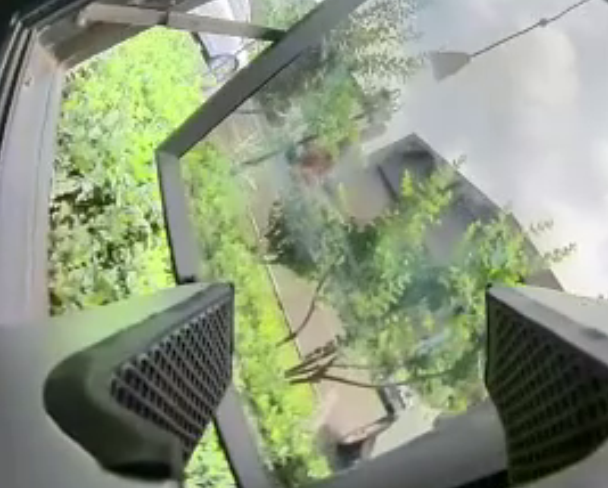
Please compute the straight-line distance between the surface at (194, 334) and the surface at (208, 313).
0.8 centimeters.

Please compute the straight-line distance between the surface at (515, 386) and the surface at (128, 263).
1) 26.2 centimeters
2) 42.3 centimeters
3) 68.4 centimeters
3

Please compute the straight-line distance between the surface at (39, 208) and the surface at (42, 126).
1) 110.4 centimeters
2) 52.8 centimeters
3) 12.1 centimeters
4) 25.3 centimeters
3

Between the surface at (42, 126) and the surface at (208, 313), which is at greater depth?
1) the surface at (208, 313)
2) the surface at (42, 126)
2

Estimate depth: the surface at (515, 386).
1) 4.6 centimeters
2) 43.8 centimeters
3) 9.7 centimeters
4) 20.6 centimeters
3

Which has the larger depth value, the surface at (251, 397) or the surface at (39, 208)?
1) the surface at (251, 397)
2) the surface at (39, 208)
1

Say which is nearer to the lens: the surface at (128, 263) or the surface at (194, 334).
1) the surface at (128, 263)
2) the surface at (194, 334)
2

